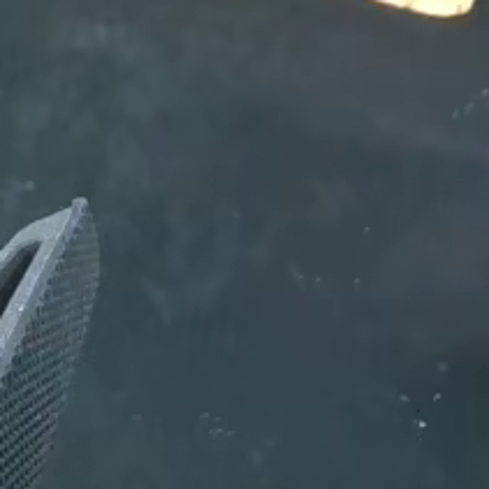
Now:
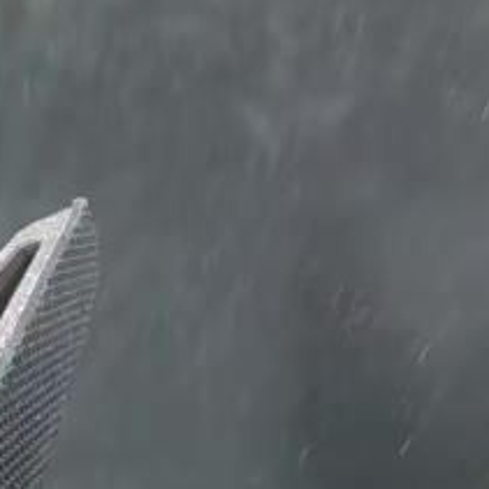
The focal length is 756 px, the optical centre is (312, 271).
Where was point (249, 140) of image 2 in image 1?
[154, 309]
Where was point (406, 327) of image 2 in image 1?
[249, 441]
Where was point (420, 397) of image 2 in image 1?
[254, 488]
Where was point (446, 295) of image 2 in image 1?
[277, 419]
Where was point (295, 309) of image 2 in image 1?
[178, 430]
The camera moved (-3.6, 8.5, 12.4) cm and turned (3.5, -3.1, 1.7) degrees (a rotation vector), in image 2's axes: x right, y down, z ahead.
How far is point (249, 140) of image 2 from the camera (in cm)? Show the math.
In image 1: (154, 309)
Lens distortion: small
With the camera's turn undone = (154, 309) rotated by (-3.5, 3.1, -1.7) degrees = (197, 359)
Shift in y = 359 − 140 = 219 px
Pixels from centre = 359 − 271 = 88 px
Depth = (focal length × move down − pixels from centre × move ahead) ÷ shift = (756 × 8.5 − 88 × 12.4) ÷ 219 = (6426 − 1091.2) ÷ 219 = 5334.8 ÷ 219 = 24.4 cm
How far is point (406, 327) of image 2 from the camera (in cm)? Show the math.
In image 1: (249, 441)
Lens distortion: small
With the camera's turn undone = (249, 441) rotated by (-3.5, 3.1, -1.7) degrees = (295, 491)
Shift in y = 491 − 327 = 164 px
Pixels from centre = 491 − 271 = 220 px
Depth = (focal length × move down − pixels from centre × move ahead) ÷ shift = (756 × 8.5 − 220 × 12.4) ÷ 164 = (6426 − 2728) ÷ 164 = 3698 ÷ 164 = 22.5 cm
